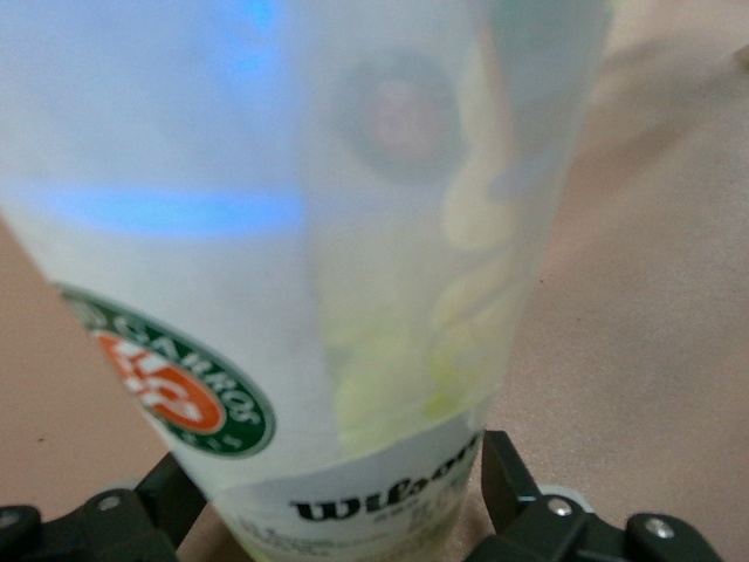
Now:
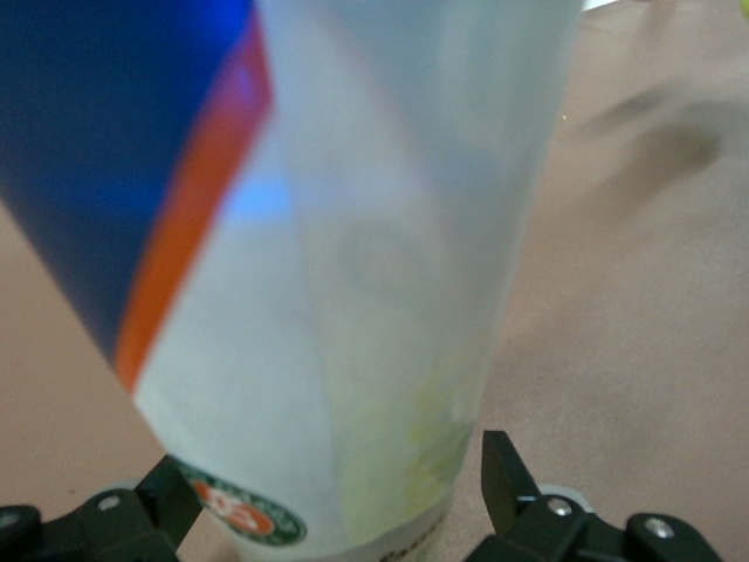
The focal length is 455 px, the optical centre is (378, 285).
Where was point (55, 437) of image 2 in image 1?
[13, 382]
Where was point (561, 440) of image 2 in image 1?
[598, 385]
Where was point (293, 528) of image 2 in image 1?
[253, 417]
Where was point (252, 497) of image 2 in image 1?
[179, 346]
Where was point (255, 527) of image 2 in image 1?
[198, 419]
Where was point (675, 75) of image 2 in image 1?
[705, 20]
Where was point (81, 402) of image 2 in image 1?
[45, 345]
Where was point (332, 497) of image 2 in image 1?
[316, 345]
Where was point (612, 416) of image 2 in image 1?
[656, 358]
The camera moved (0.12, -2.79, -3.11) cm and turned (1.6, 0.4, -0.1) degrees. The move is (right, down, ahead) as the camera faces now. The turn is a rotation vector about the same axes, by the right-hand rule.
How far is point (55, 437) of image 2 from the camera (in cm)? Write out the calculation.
In image 1: (13, 382)
Lens distortion: small
With the camera's turn undone = (13, 382) rotated by (-1.6, -0.4, 0.1) degrees = (5, 395)
Disparity in x = 5 − 55 = -50 px
Pixels from centre = 5 − 378 = -373 px
Depth = (focal length × move right − pixels from centre × move ahead) ÷ disparity = (455 × 0.12 − (-373) × (-3.11)) ÷ (-50) = (54.6 − 1160.03) ÷ (-50) = -1105.43 ÷ (-50) = 22.1 cm
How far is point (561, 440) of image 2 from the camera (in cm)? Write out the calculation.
In image 1: (598, 385)
Lens distortion: small
With the camera's turn undone = (598, 385) rotated by (-1.6, -0.4, 0.1) degrees = (595, 398)
Disparity in y = 398 − 440 = -42 px
Pixels from centre = 398 − 285 = 113 px
Depth = (focal length × move down − pixels from centre × move ahead) ÷ disparity = (455 × (-2.79) − 113 × (-3.11)) ÷ (-42) = (-1269.45 − (-351.43)) ÷ (-42) = -918.02 ÷ (-42) = 21.9 cm
